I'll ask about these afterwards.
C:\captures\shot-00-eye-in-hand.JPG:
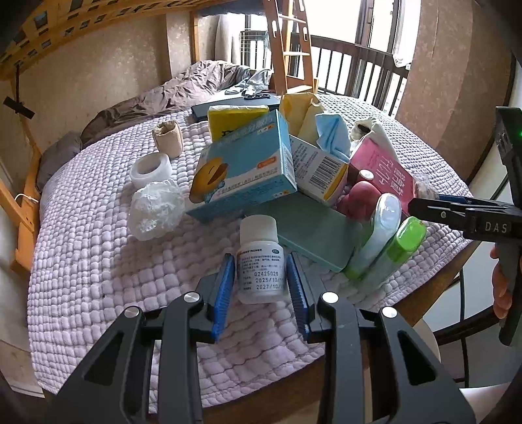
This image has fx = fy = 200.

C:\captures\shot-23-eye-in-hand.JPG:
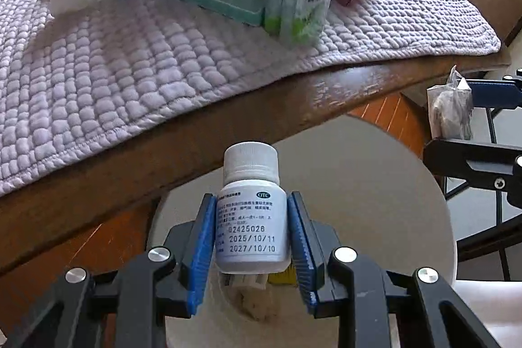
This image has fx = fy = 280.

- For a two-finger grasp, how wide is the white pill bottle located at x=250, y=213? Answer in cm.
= 2.7
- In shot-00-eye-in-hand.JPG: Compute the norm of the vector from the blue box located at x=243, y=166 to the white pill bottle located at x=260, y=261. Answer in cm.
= 6.7
